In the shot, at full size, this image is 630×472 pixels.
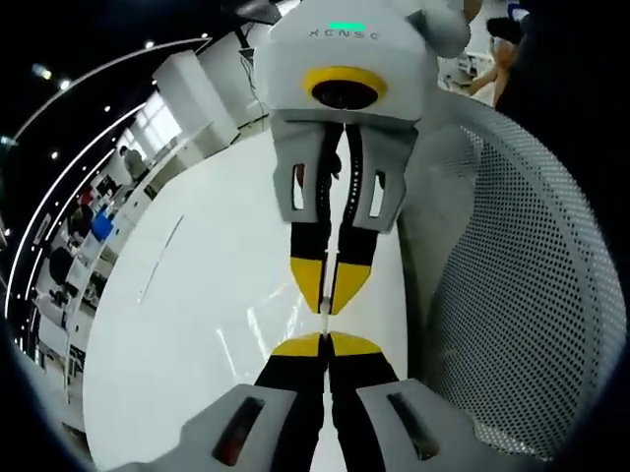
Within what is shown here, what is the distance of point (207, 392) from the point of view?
0.628 feet

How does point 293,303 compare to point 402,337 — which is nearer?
point 402,337

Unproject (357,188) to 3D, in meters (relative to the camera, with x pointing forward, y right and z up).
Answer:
(0.117, 0.021, 0.028)

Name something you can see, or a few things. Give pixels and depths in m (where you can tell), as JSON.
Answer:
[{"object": "glossy white table", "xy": [197, 324], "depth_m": 0.270}, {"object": "thin pale strip", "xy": [324, 323]}]

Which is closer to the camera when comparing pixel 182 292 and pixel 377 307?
pixel 377 307

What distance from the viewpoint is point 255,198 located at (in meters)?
0.436

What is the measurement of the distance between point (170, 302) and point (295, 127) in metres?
0.413

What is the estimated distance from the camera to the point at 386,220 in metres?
0.118

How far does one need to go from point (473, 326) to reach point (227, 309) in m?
0.304

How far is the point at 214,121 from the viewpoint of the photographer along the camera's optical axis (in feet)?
11.388

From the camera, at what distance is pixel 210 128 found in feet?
11.296

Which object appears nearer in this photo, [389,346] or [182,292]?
[389,346]

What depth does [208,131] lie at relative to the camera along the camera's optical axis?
3.485m

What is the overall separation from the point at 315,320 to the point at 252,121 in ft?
17.212

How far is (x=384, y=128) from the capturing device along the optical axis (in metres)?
0.095

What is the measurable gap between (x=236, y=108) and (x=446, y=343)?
5404 millimetres

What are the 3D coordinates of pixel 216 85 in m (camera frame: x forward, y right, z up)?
(3.438, -2.451, 3.565)

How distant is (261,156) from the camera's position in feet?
1.926
